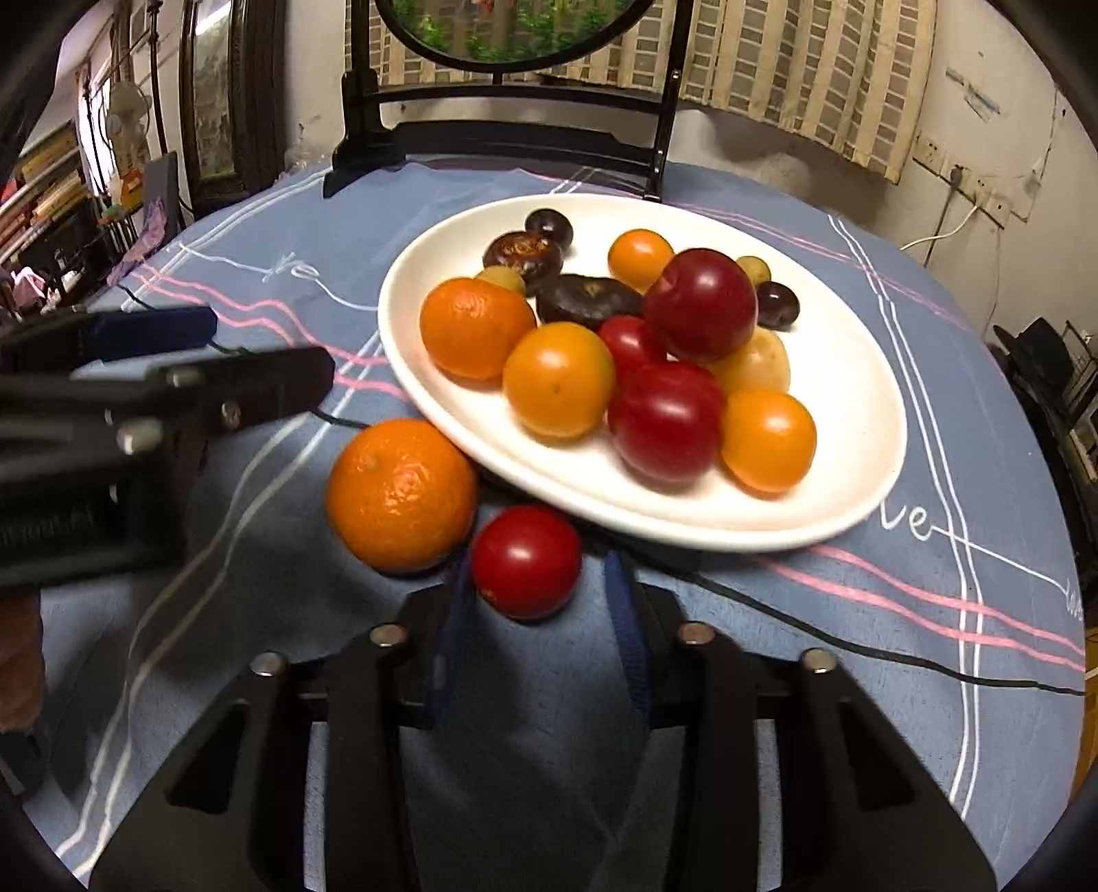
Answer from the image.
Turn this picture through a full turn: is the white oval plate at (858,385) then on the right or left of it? Right
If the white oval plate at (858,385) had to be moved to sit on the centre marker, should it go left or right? Left
